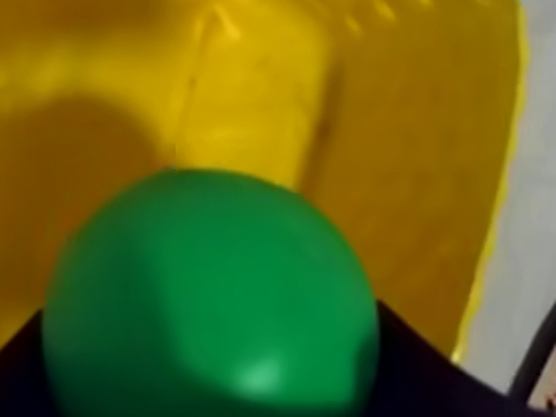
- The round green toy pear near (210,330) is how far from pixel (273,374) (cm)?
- Around 1.2 centimetres.
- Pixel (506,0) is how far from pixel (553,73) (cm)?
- Around 14.0 centimetres.
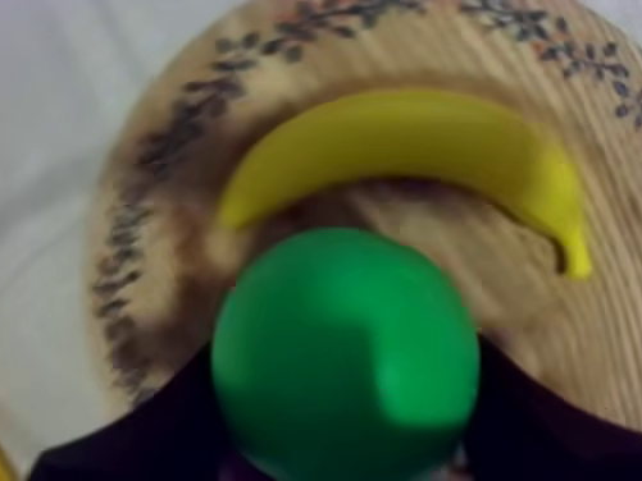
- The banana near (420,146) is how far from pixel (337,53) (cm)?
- Around 6.0 centimetres.
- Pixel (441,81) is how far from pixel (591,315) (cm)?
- Around 12.7 centimetres.
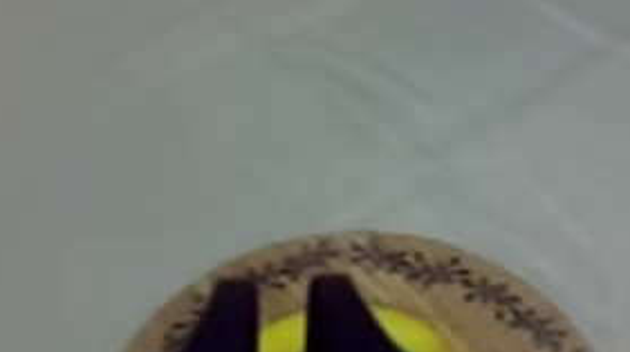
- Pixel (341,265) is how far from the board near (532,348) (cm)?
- Around 13.9 centimetres.
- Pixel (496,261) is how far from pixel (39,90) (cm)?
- Around 38.3 centimetres.
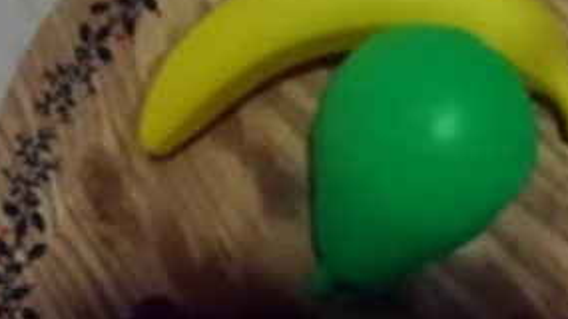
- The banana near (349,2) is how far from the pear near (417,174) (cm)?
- Around 7.3 centimetres.
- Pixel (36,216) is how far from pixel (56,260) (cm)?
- Around 1.8 centimetres.
